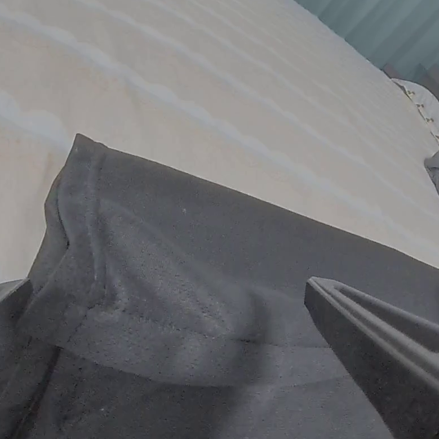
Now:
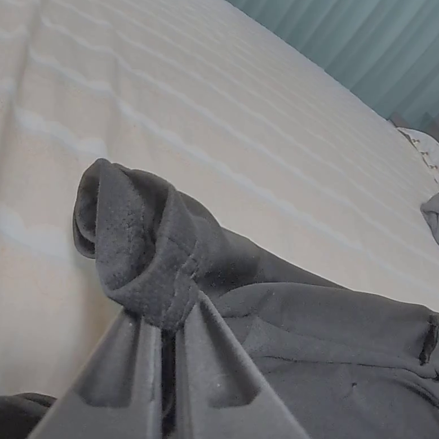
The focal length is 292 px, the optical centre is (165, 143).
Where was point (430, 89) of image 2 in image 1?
[425, 41]
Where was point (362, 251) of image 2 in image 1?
[381, 220]
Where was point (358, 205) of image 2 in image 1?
[371, 165]
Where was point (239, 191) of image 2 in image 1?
[247, 157]
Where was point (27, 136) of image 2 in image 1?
out of view
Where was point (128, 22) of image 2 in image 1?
out of view
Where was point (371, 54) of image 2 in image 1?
[365, 3]
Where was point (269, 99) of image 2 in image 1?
[268, 45]
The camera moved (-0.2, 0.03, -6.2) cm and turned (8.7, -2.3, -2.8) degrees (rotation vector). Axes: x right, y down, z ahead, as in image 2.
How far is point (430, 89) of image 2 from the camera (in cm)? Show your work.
Match in image 1: (425, 41)
Lens distortion: too large to triangulate
Depth by eye ≈ 136.8 cm
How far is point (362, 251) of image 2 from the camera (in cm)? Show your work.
Match in image 1: (381, 220)
Lens distortion: too large to triangulate
Depth by eye ≈ 29.7 cm
